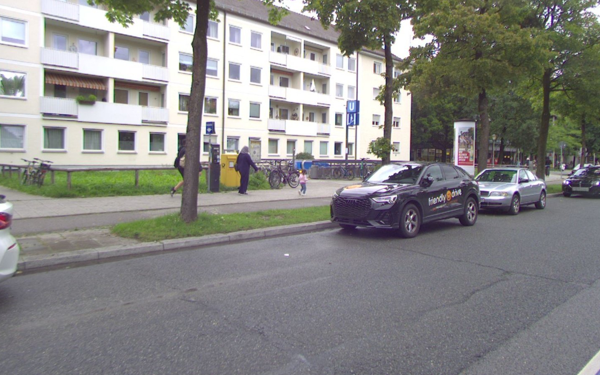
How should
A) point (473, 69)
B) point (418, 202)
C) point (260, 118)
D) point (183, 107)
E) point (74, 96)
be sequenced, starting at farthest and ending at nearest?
point (260, 118), point (183, 107), point (74, 96), point (473, 69), point (418, 202)

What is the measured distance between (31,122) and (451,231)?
24459 mm

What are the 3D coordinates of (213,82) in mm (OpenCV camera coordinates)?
(-6874, -7977, 32028)

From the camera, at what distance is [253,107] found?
1385 inches

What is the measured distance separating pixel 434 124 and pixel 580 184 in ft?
116

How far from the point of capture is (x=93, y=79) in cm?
2673

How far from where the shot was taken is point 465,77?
643 inches

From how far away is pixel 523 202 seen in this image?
44.1 feet

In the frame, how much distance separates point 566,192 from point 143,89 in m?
27.1

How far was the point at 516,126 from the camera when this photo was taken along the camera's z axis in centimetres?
5247

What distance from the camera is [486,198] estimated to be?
1264 cm

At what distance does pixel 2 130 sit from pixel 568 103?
3414 centimetres

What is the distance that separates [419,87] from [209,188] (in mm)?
10073

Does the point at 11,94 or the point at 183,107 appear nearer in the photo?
the point at 11,94

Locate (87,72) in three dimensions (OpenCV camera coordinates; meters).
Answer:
(-13.50, -7.02, 25.52)

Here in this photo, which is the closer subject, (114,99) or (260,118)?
(114,99)

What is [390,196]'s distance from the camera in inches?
332

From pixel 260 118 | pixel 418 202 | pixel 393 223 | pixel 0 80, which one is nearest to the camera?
pixel 393 223

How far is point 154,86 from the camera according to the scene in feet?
97.6

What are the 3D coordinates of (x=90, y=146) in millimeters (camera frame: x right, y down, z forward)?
(-13676, -2535, 26455)

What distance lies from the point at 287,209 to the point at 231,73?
3046 cm

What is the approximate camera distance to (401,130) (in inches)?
1996

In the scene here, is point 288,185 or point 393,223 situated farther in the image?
point 288,185
